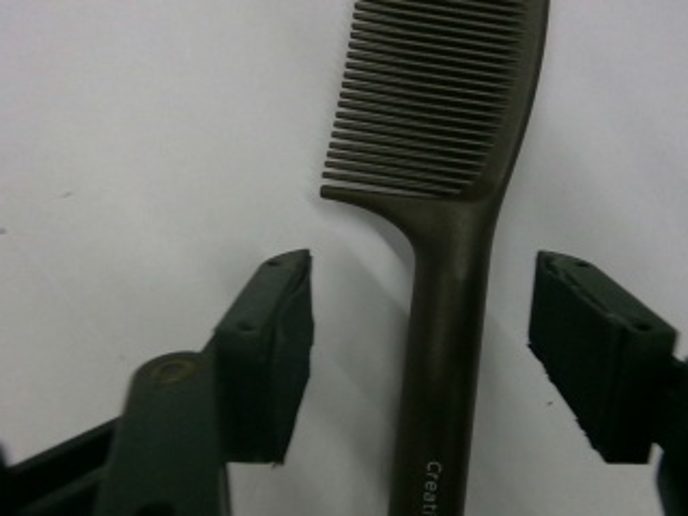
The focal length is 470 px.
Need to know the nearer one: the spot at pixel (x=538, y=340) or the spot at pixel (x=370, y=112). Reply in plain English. The spot at pixel (x=538, y=340), by the look of it.
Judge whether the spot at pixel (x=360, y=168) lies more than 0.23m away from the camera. No.
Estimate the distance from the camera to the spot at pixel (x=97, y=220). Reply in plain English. Depth: 0.122m.
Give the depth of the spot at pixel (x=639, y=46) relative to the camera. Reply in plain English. 0.127m.
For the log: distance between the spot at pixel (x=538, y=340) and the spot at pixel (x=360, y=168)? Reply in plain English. Somewhere around 0.061m.
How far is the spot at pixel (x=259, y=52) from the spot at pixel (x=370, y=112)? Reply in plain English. Approximately 0.033m.
